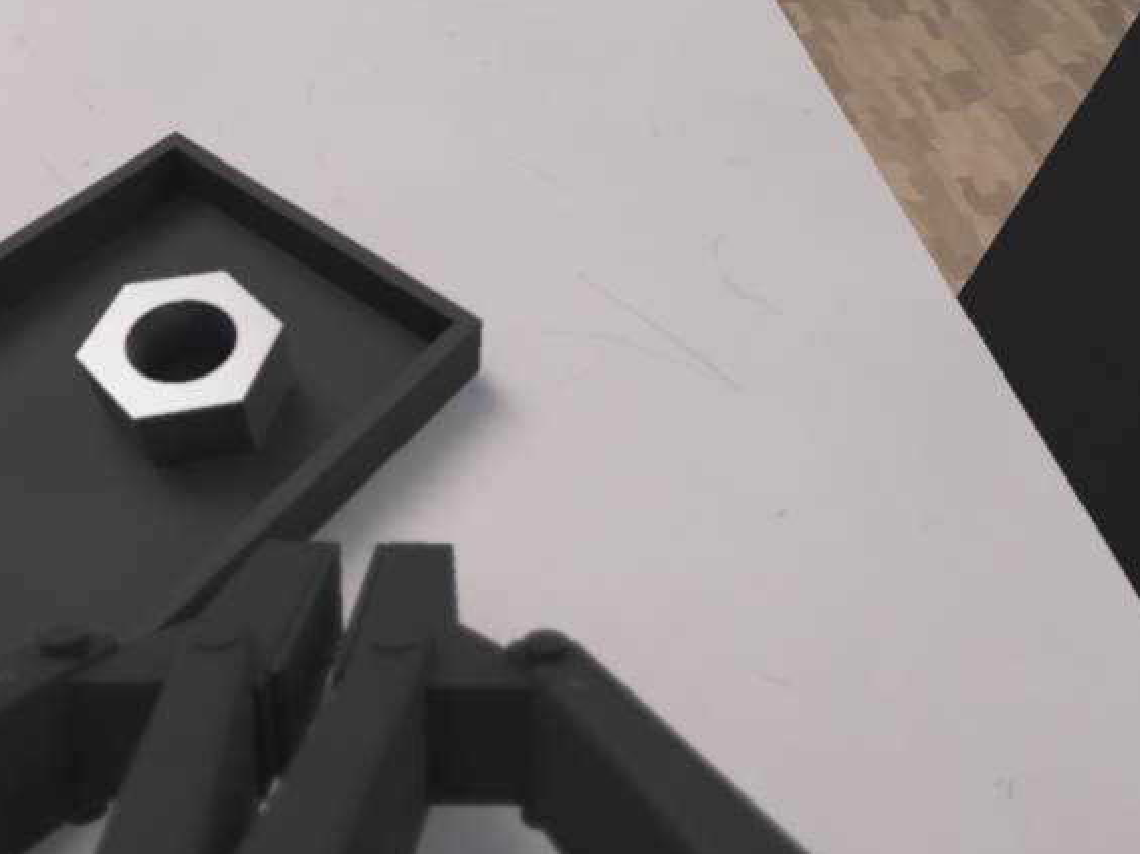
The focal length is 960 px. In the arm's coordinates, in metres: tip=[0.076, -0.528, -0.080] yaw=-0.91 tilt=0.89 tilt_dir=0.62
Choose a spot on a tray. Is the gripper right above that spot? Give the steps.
Tray: at (25, 465)
Where the gripper would land if it went straight down: (365, 621)
Gap right in the picture ≈ -0.053 m
Gap up in the picture ≈ 0.022 m
Picture right, in the arm's axes = (cos(yaw), sin(yaw)) = (cos(-0.91), sin(-0.91)) = (0.614, -0.790)
Picture up, in the arm's axes = (-sin(yaw), cos(yaw)) = (0.790, 0.614)
Move = gap right × picture right + gap up × picture up = -0.053 × (0.614, -0.790) + 0.022 × (0.790, 0.614) = (-0.015, 0.055) m
Goal = tip + move = (0.076, -0.528) + (-0.015, 0.055) = (0.061, -0.473) m
Distance to move = √((-0.015)² + 0.055²) = 0.057 m
Lined up (within 0.02 m)? 0.057 ≥ 0.02, so no
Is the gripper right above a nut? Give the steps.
Nut: at (174, 336)
Where the gripper would land if it went straight down: (365, 621)
Gap right in the picture ≈ -0.033 m
Gap up in the picture ≈ 0.044 m
Picture right, in the arm's axes = (cos(yaw), sin(yaw)) = (cos(-0.91), sin(-0.91)) = (0.614, -0.790)
Picture up, in the arm's axes = (-sin(yaw), cos(yaw)) = (0.790, 0.614)
Move = gap right × picture right + gap up × picture up = -0.033 × (0.614, -0.790) + 0.044 × (0.790, 0.614) = (0.014, 0.053) m
Goal = tip + move = (0.076, -0.528) + (0.014, 0.053) = (0.090, -0.475) m
Distance to move = √(0.014² + 0.053²) = 0.055 m
Lined up (within 0.02 m)? 0.055 ≥ 0.02, so no
